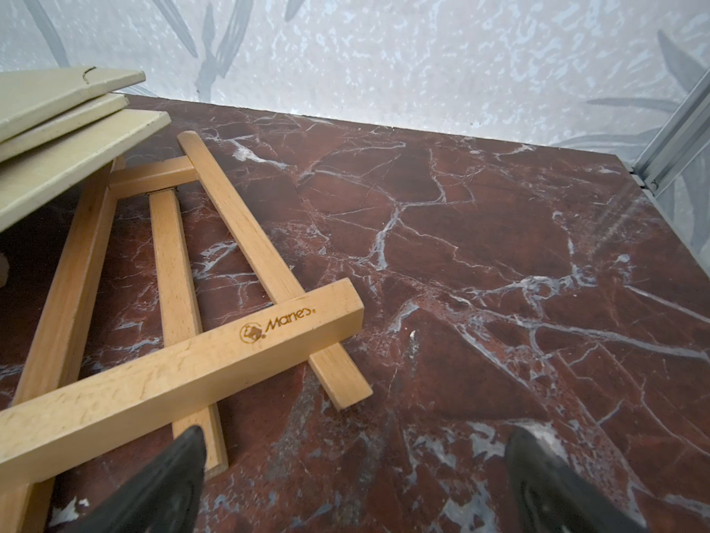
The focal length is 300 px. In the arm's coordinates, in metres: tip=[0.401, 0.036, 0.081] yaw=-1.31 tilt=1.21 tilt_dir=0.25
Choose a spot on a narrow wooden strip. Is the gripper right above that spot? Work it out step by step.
Narrow wooden strip: pixel (343, 382)
Spot straight below the gripper: (348, 485)
Gap right in the picture ≈ -0.004 m
Gap up in the picture ≈ 0.042 m
Picture right, in the arm's axes = (cos(yaw), sin(yaw)) = (cos(-1.31), sin(-1.31)) = (0.258, -0.966)
Picture up, in the arm's axes = (-sin(yaw), cos(yaw)) = (0.966, 0.258)
Move = gap right · picture right + gap up · picture up = -0.004 · (0.258, -0.966) + 0.042 · (0.966, 0.258) = (0.040, 0.015) m
New position = tip + move = (0.401, 0.036) + (0.040, 0.015) = (0.441, 0.051) m
Distance to move = √(0.040² + 0.015²) = 0.043 m
Lined up (within 0.02 m)? 0.043 ≥ 0.02, so no
